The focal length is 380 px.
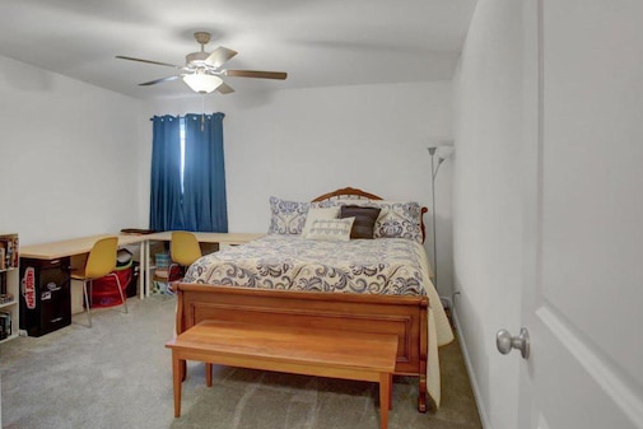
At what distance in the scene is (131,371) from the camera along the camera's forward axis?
266 cm

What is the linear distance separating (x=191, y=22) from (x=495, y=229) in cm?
239

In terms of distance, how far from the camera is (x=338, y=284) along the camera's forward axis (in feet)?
7.93

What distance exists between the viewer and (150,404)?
2253 mm

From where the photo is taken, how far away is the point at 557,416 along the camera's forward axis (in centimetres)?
68

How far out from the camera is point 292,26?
2692 millimetres

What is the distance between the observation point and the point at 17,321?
324cm

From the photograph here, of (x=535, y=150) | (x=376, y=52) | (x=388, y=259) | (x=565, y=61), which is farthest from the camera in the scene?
(x=376, y=52)

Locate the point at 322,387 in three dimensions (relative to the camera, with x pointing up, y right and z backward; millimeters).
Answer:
(-1108, 3, -2485)

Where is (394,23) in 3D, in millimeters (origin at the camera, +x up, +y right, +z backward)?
(1365, 514, -2669)

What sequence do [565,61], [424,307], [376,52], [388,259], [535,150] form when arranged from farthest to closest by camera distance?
1. [376,52]
2. [388,259]
3. [424,307]
4. [535,150]
5. [565,61]

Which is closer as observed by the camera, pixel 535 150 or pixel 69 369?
pixel 535 150

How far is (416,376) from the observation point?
7.99 feet

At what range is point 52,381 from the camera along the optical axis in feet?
8.16

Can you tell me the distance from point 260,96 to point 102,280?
2793 millimetres

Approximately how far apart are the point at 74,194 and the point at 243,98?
7.29 feet

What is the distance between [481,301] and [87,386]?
2528mm

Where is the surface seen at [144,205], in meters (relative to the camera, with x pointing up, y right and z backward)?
(0.13, -2.42, -5.06)

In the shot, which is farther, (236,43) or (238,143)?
(238,143)

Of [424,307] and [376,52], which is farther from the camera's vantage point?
[376,52]

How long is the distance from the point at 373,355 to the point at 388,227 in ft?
6.23

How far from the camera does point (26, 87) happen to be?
3458mm

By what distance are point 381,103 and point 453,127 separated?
2.90 feet
